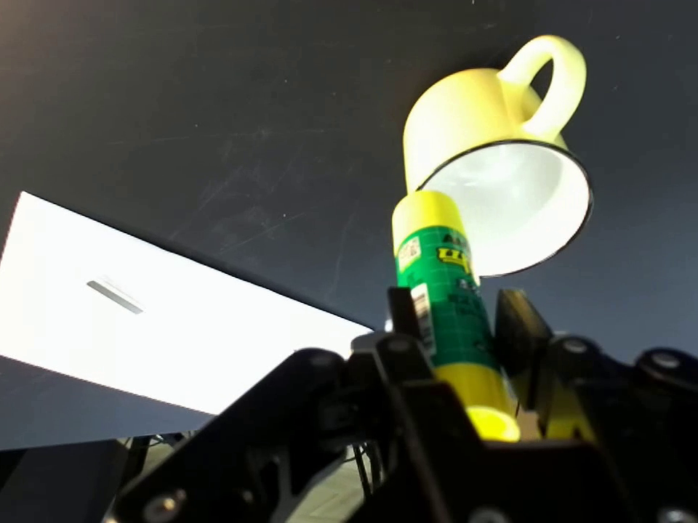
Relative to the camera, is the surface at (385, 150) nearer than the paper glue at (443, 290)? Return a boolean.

false

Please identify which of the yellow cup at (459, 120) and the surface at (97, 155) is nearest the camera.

yellow cup at (459, 120)

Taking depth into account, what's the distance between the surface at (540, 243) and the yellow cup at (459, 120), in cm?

8.3

